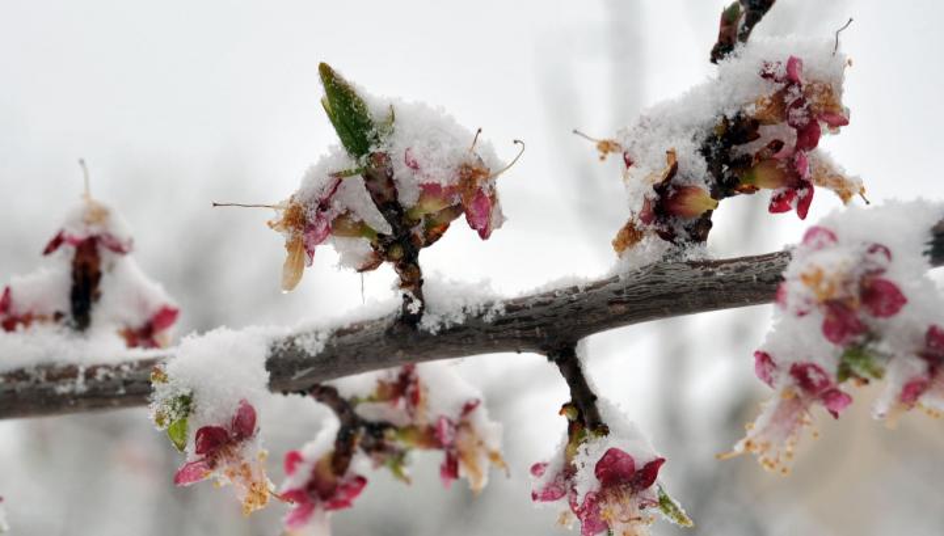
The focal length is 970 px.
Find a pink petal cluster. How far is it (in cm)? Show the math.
Pixel: (805, 127)
Edges: (783, 211), (801, 60)
Size in pixels = sqrt((801 - 783)^2 + (211 - 60)^2) = 152 px
True size ≈ 2.3 cm
Depth = focal length * true size / size in pixels = 970 * 2.3 / 152 = 14.7 cm
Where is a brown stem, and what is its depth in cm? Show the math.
Pixel: (397, 237)
Edges: (375, 153), (418, 323)
Size in pixels = sqrt((418 - 375)^2 + (323 - 153)^2) = 175 px
True size ≈ 2.6 cm
Depth = focal length * true size / size in pixels = 970 * 2.6 / 175 = 14.4 cm
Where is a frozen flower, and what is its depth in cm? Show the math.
Pixel: (433, 422)
Edges: (374, 387), (505, 465)
Size in pixels = sqrt((505 - 374)^2 + (465 - 387)^2) = 152 px
True size ≈ 2.9 cm
Depth = focal length * true size / size in pixels = 970 * 2.9 / 152 = 18.5 cm
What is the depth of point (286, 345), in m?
0.156
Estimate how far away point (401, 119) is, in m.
0.144
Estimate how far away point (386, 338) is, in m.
0.150
